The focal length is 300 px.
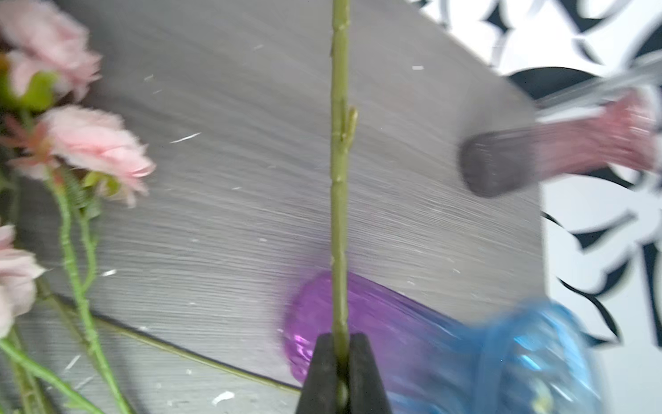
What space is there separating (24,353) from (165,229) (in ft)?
0.351

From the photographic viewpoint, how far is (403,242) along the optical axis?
15.82 inches

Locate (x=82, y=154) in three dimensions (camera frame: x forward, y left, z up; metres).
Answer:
(0.187, 0.154, 0.031)

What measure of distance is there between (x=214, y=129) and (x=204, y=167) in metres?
0.037

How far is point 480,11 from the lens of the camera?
1.663 ft

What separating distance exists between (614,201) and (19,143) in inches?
33.22

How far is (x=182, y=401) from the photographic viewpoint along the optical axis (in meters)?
0.257

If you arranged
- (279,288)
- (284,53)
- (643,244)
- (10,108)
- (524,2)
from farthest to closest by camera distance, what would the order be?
(643,244) > (524,2) > (284,53) > (279,288) > (10,108)

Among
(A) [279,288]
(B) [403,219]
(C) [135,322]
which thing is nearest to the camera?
(C) [135,322]

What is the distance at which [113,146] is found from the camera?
19.6 centimetres

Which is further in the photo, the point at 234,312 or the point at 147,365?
the point at 234,312

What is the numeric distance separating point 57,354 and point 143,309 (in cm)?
5.3

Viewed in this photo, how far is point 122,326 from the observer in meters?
0.240

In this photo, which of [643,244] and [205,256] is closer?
[205,256]

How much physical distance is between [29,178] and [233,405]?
9.05 inches

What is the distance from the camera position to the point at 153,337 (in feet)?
0.820

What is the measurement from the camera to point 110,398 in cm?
23.4

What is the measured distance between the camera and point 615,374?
0.538 m

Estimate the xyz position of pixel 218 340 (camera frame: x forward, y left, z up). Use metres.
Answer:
(0.274, 0.098, -0.107)

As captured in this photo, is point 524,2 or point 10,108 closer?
point 10,108

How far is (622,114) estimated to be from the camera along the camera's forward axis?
320 mm

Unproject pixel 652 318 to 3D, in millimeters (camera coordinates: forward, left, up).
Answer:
(510, -549, -176)

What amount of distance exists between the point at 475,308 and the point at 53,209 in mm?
510
